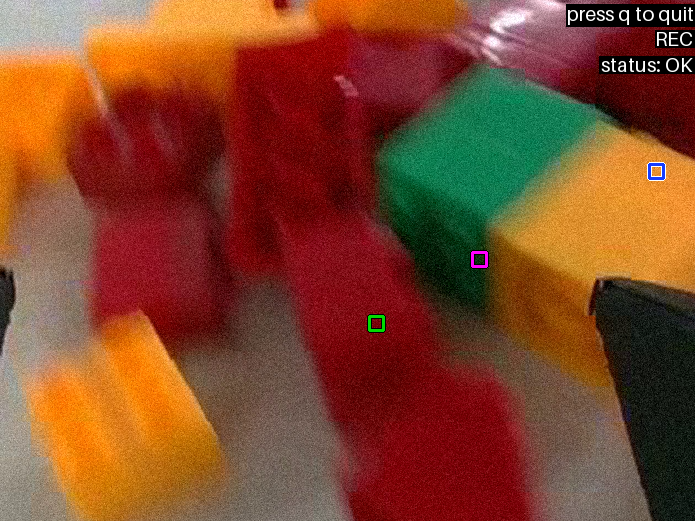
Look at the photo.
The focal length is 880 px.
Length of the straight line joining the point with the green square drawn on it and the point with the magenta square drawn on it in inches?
1.1
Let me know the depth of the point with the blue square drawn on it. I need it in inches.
6.5
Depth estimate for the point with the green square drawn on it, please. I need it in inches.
6.2
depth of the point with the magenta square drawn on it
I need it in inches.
6.8
